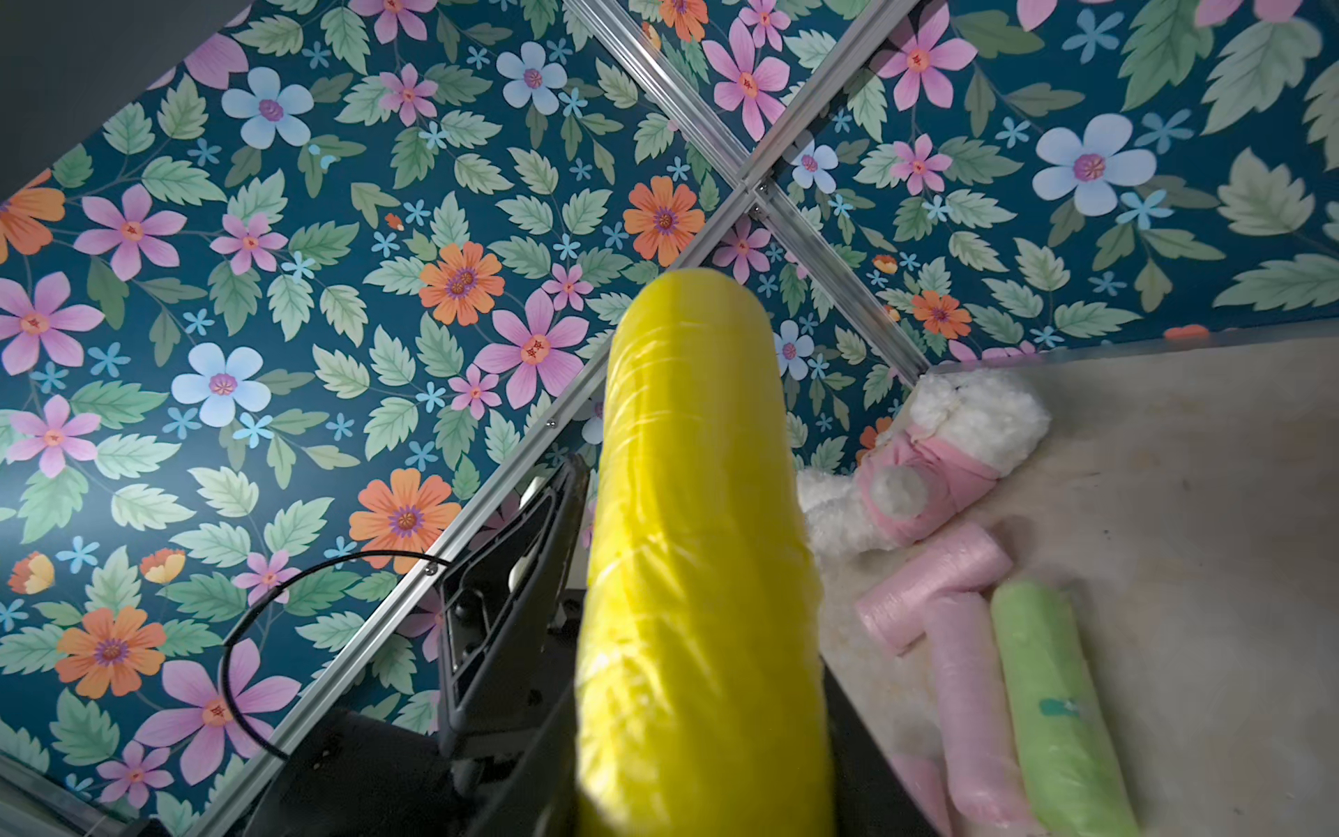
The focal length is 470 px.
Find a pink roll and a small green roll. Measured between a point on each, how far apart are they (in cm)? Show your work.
Pink roll: pixel (959, 562), depth ≈ 41.3 cm
Small green roll: pixel (1067, 754), depth ≈ 27.1 cm
Gap in the image plane ≈ 6.3 cm
Depth gap = 41.3 - 27.1 = 14.2 cm
Straight-line distance = sqrt(gap in the image plane^2 + depth gap^2) = sqrt(6.3^2 + 14.2^2) = 15.5 cm
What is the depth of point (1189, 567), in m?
0.323
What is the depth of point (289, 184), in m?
0.564
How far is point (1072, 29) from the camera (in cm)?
34.8
